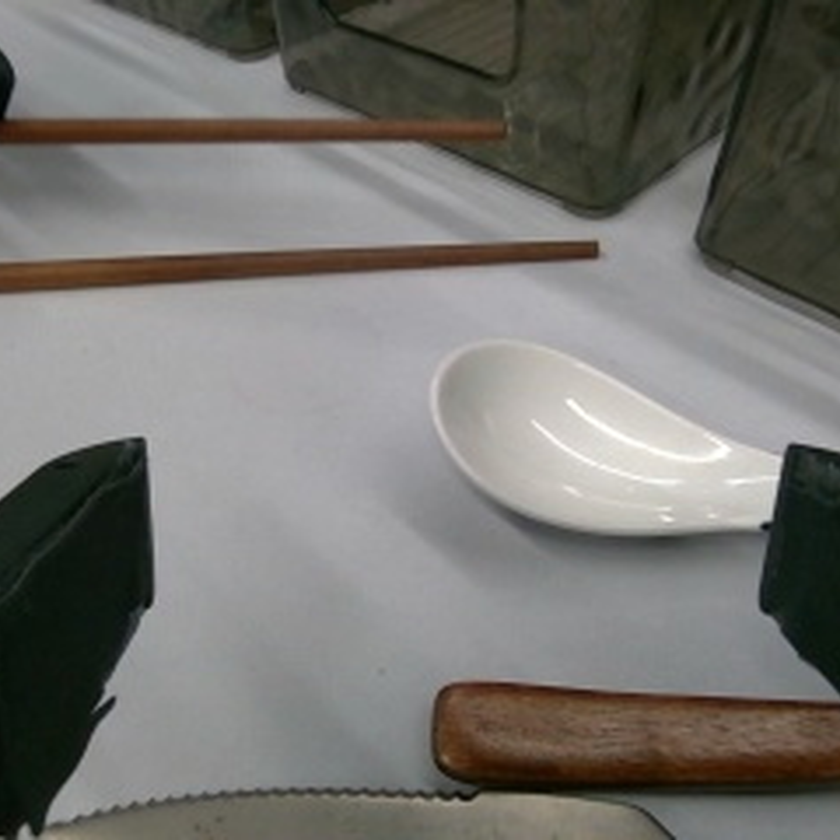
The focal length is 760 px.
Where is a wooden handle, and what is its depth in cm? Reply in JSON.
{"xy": [523, 736], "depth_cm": 12.2}
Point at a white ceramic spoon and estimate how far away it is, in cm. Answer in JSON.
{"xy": [575, 449], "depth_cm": 15.6}
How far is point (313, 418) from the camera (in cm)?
17.9
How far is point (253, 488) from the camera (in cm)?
16.7
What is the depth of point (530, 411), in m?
0.158
